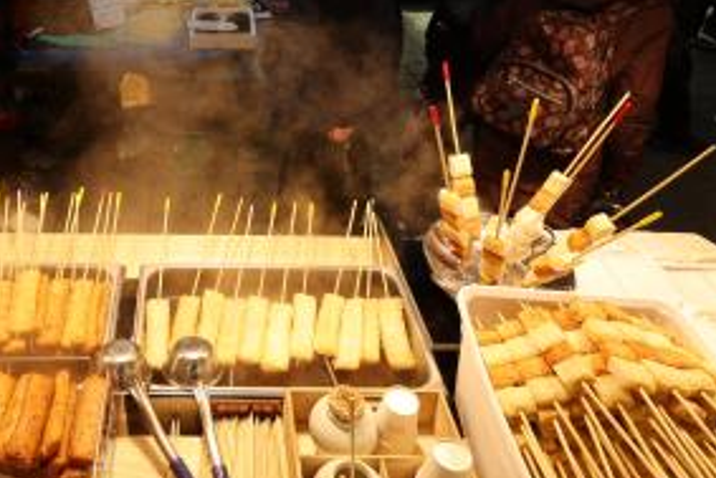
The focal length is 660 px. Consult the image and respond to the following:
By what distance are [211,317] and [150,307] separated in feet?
0.74

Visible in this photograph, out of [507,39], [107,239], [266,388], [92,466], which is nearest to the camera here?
[92,466]

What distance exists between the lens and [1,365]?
6.75ft

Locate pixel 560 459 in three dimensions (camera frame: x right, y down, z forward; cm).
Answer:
(46, 53, 191)

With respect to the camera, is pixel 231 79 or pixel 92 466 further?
pixel 231 79

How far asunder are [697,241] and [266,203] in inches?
118

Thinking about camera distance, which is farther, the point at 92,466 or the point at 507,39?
the point at 507,39

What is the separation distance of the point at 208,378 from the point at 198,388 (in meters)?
0.06

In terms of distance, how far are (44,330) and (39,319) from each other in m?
0.05

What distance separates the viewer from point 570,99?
3370 millimetres

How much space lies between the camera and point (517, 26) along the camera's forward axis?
11.3ft

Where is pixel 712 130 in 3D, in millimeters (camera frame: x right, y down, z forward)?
(3451, -1192, 7708)

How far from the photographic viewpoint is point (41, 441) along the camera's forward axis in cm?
178

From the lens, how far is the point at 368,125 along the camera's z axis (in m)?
4.48

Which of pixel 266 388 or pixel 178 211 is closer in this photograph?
pixel 266 388

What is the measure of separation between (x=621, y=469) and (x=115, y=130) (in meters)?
4.60

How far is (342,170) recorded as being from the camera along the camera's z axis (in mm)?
4831

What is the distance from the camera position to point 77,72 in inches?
180

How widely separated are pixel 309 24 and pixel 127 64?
5.54 feet

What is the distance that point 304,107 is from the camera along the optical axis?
435cm

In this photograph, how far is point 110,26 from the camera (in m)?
4.76

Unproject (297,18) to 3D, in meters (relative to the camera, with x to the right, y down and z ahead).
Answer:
(-0.38, -1.34, 3.91)

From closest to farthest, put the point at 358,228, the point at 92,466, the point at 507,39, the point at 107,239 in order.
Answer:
the point at 92,466
the point at 107,239
the point at 507,39
the point at 358,228
